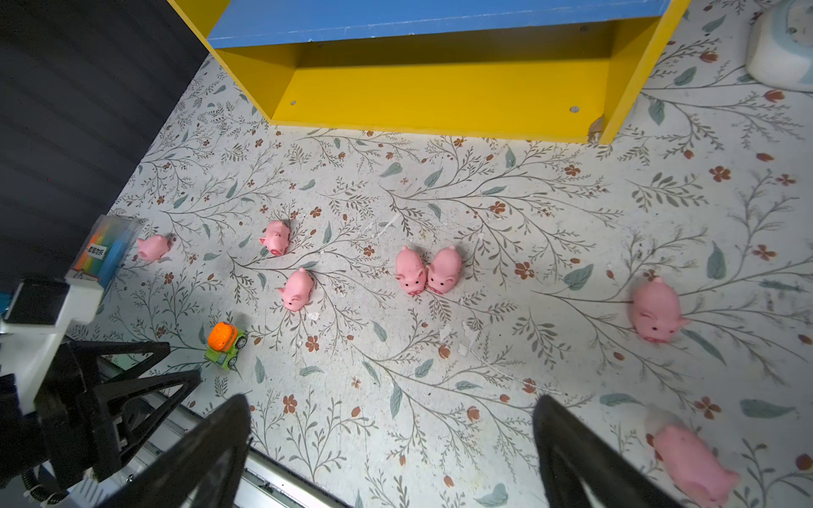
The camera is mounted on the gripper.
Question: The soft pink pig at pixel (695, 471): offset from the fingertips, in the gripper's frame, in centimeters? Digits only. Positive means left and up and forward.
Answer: -21.5, -13.4, 4.8

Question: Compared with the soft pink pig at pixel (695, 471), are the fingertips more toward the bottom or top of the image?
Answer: top

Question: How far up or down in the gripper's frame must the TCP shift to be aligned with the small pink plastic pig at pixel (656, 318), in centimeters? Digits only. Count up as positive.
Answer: -6.7

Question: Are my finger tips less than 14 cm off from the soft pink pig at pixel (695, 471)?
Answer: no

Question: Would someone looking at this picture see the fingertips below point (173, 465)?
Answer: no

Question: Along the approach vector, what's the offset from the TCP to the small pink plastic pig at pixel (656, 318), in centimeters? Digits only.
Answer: 12.1

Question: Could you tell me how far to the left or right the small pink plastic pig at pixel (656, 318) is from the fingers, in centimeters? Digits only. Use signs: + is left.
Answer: -22.1

